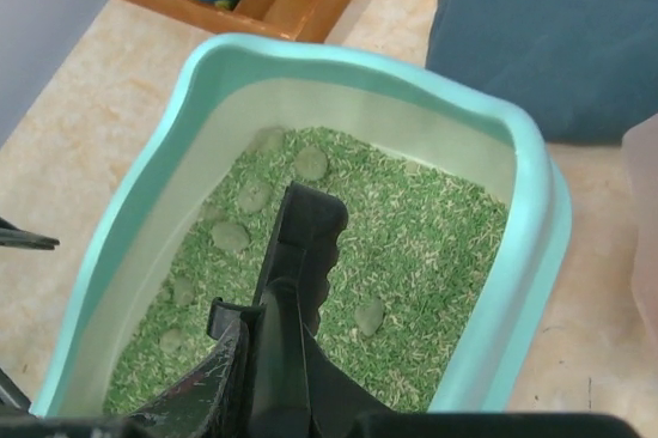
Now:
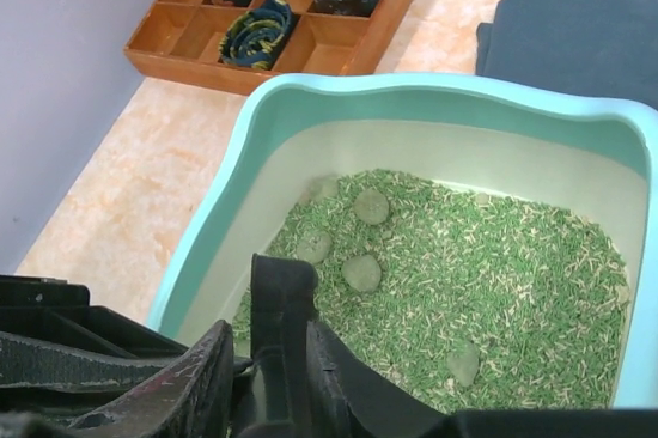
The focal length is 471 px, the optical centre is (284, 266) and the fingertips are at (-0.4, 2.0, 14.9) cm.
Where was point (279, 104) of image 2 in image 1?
[224, 60]
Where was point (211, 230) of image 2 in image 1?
[154, 171]
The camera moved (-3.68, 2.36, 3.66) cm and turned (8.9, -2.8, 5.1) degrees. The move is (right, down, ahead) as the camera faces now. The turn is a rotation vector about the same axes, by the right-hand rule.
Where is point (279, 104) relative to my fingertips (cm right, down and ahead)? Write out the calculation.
Match in image 1: (224, 60)
Lens distortion: small
Corrected for the turn = (224, 60) rotated by (-8.9, 2.8, -5.1) degrees = (236, 148)
Parallax in y = 148 - 104 = 44 px
Pixels from centre = 148 - 266 = -118 px
Depth = (focal length · move down - pixels from centre · move ahead) / parallax = (471 · 2.36 - (-118) · 3.66) / 44 = (1111.56 - (-431.88)) / 44 = 1543.44 / 44 = 35.1 cm
Right of the camera = (x - centre x) · depth / focal length = (279 - 284) · 35.1 / 471 = -0.4 cm
Down from the camera = (y - centre y) · depth / focal length = (104 - 266) · 35.1 / 471 = -12.1 cm
From the fingertips = (right, down, depth) - fingertips = (-0.4, -12.1, 35.1) - (-0.4, 2.0, 14.9) = (0.0, -14.1, 20.2) cm
Is that point where the fingertips would close? no
